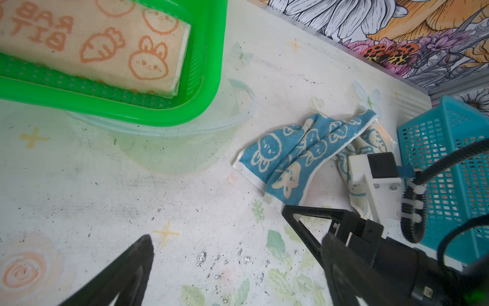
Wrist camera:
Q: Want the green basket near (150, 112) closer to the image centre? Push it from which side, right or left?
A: left
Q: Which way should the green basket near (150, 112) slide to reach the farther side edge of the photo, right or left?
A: right
